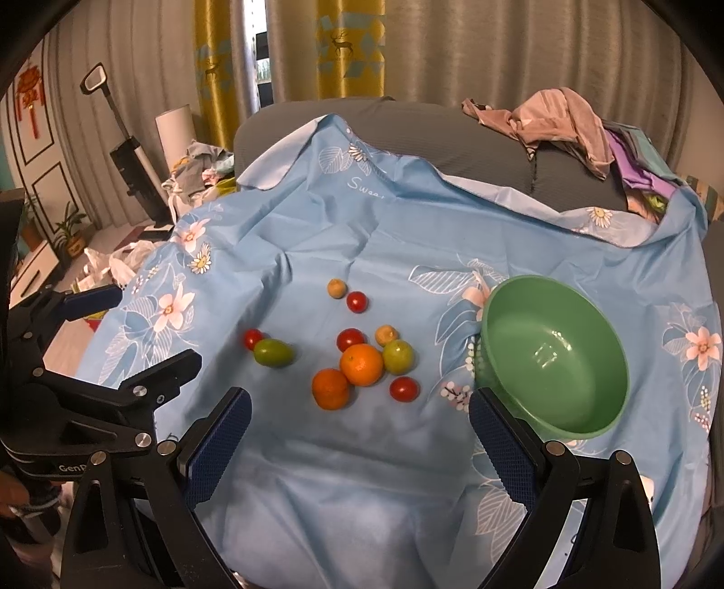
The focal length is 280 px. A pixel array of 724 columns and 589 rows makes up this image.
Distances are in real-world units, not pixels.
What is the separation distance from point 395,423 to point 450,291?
0.641 ft

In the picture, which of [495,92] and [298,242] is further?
[495,92]

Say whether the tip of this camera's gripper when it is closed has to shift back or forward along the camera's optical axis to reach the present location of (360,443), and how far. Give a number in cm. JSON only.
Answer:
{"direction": "forward", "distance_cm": 12.6}

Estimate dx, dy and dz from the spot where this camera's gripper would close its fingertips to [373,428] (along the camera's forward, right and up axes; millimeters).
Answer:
(137, 12, -84)

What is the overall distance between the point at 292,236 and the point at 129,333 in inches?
13.20

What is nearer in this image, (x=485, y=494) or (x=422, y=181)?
(x=485, y=494)

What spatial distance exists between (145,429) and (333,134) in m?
0.65

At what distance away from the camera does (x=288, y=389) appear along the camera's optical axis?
299 mm

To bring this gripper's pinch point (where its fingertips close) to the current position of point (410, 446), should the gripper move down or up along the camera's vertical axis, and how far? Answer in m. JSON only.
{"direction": "down", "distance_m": 0.095}

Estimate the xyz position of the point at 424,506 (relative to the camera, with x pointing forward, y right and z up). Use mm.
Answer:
(197, 56, -172)

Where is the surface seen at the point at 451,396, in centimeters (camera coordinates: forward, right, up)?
(26.3, 9.2, -8.7)

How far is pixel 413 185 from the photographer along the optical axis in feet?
1.80

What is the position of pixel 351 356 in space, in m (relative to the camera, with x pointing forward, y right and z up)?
(0.284, -0.010, -0.048)

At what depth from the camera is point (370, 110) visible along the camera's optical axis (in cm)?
53.4

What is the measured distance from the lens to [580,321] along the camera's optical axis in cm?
28.6

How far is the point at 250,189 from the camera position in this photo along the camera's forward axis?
66.2 centimetres

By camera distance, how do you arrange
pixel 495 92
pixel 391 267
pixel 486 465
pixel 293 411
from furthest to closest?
pixel 495 92
pixel 391 267
pixel 293 411
pixel 486 465

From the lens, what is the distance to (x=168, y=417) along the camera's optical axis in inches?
10.19

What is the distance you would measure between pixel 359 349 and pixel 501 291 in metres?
0.17

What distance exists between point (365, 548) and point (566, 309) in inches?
14.26

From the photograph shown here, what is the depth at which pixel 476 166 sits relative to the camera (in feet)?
1.70

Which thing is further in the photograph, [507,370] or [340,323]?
[340,323]

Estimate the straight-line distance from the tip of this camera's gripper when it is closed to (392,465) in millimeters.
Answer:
137

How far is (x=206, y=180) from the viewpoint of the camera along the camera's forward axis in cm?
65.9

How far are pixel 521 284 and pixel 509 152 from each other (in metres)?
0.40

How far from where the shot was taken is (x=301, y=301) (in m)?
0.39

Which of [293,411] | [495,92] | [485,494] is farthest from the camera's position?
[495,92]
